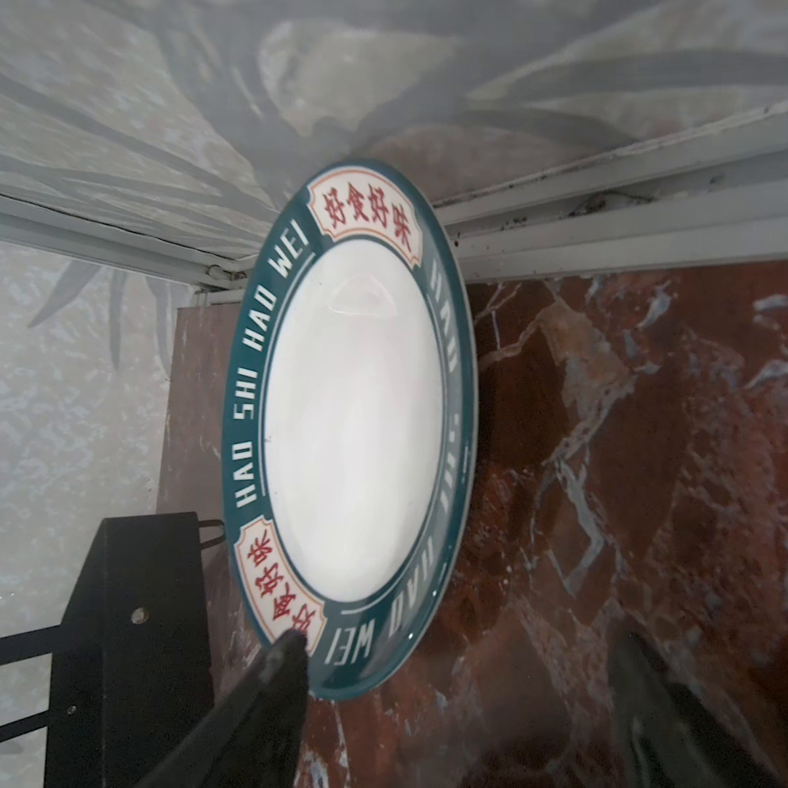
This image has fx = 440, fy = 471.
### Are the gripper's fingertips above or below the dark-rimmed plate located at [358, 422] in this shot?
below

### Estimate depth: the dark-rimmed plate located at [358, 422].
19.7 centimeters

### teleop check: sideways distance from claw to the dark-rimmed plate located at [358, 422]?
3.9 centimeters to the left

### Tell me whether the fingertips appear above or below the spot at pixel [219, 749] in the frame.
above

